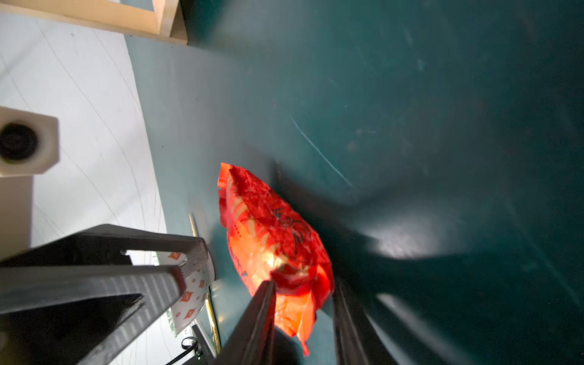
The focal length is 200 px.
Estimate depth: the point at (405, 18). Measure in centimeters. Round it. 6 cm.
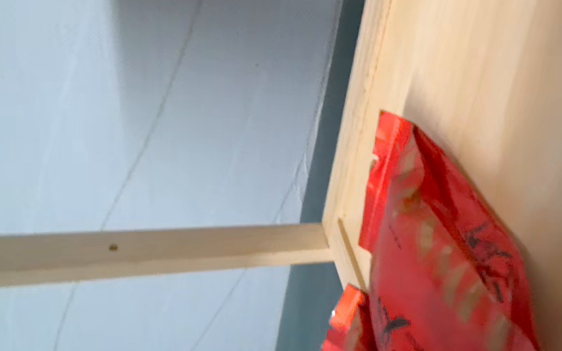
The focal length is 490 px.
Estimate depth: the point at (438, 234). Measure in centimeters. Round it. 12 cm.
